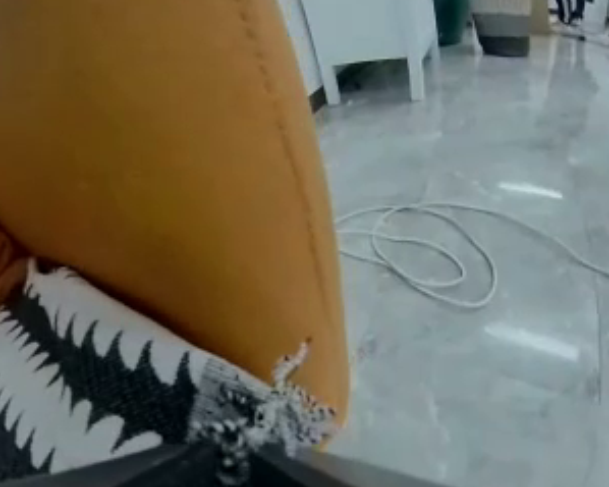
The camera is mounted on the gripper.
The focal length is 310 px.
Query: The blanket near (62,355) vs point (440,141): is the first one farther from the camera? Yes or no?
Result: No
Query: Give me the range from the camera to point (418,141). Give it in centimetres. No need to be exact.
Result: 103 cm
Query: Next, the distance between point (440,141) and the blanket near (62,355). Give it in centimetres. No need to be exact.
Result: 112 cm
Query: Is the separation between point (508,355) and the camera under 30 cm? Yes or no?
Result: No
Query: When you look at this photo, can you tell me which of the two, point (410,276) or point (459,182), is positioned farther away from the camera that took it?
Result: Point (459,182)
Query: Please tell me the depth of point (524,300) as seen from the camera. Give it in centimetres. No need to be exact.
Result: 50 cm
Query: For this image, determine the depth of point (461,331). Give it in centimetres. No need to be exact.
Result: 48 cm
